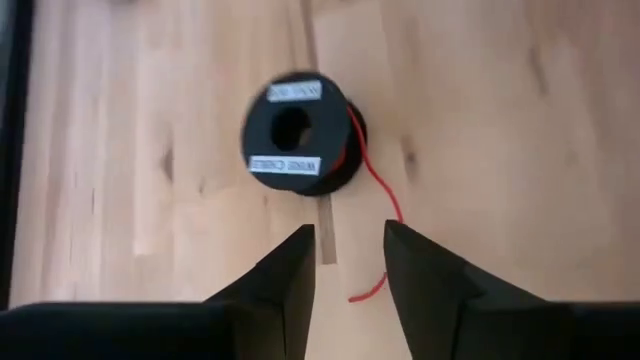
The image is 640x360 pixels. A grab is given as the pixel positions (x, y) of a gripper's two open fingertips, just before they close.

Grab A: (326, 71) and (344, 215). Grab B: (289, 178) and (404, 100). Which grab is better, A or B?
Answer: A

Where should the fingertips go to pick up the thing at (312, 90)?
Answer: [[280, 205], [350, 79]]

